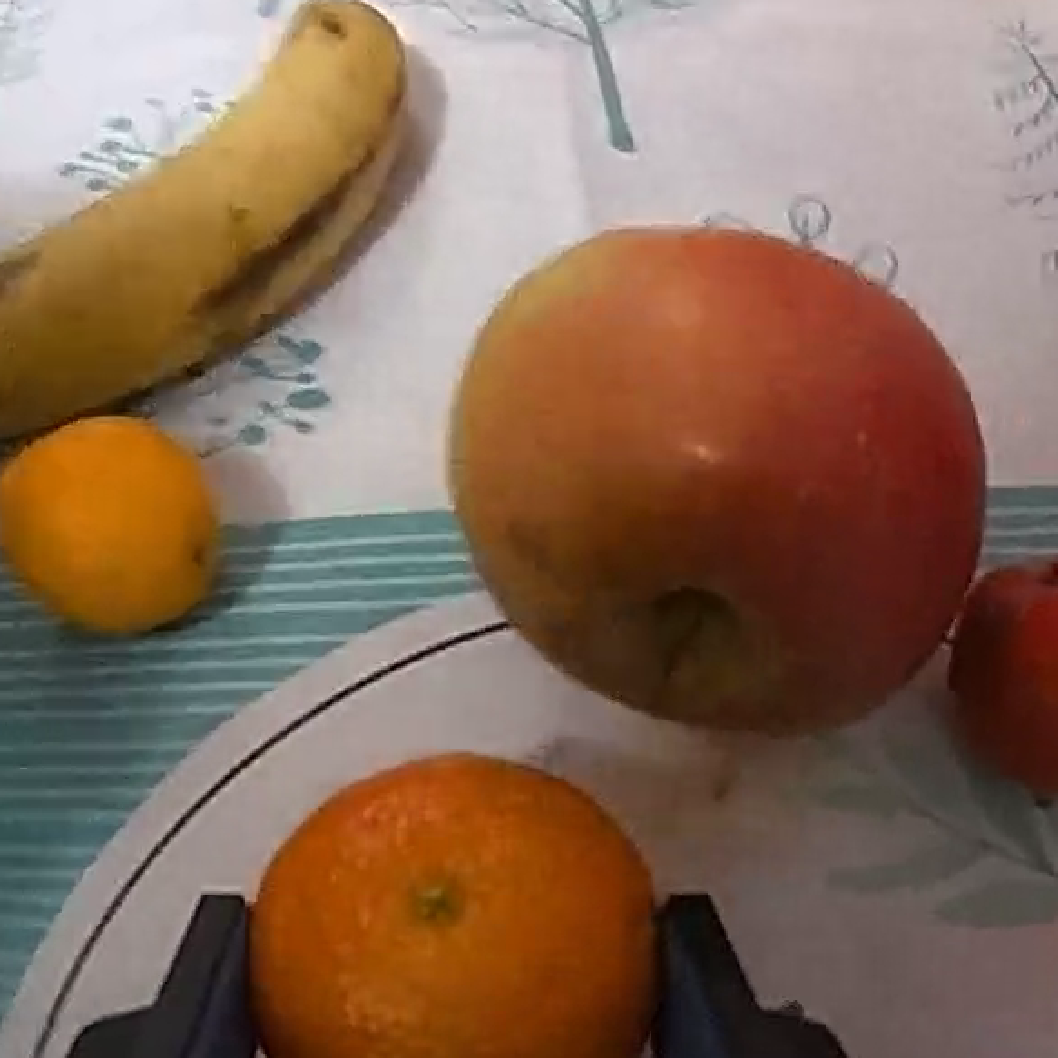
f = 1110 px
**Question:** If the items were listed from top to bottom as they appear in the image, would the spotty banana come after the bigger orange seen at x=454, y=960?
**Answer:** no

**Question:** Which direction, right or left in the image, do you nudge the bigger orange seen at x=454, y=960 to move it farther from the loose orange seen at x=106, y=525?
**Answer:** right

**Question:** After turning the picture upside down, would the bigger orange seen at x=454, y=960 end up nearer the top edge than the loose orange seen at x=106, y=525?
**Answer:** yes

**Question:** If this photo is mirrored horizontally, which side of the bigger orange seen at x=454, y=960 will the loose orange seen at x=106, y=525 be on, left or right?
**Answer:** right

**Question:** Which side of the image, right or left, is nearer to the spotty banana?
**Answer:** left

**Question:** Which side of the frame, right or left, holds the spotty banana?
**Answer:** left

